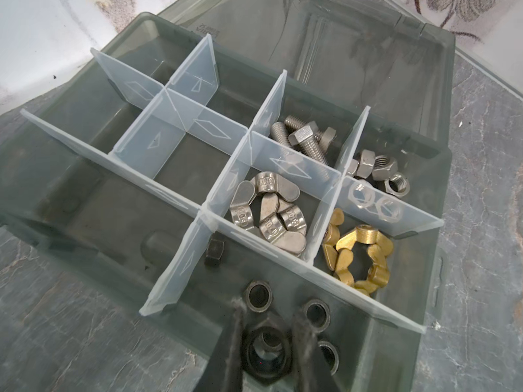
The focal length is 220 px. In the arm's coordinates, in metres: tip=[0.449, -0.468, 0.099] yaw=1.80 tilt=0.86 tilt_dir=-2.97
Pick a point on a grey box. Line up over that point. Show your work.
Grey box: pixel (47, 188)
Spot straight below the gripper: (266, 319)
Offset right in the picture ≈ -0.178 m
Offset up in the picture ≈ 0.086 m
Picture right, in the arm's axes = (cos(yaw), sin(yaw)) = (cos(1.80), sin(1.80)) = (-0.227, 0.974)
Picture up, in the arm's axes = (-sin(yaw), cos(yaw)) = (-0.974, -0.227)
Move = offset right × picture right + offset up × picture up = -0.178 × (-0.227, 0.974) + 0.086 × (-0.974, -0.227) = (-0.043, -0.193) m
New position = tip + move = (0.449, -0.468) + (-0.043, -0.193) = (0.406, -0.661) m
Length of the move = √((-0.043)² + (-0.193)²) = 0.198 m
Lined up to begin with (within 0.02 m)? 0.198 ≥ 0.02, so no
